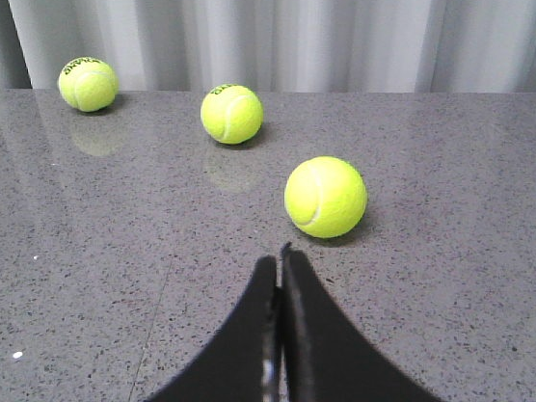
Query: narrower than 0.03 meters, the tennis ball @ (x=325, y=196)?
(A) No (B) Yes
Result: A
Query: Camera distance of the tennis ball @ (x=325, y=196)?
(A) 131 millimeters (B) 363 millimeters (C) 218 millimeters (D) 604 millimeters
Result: B
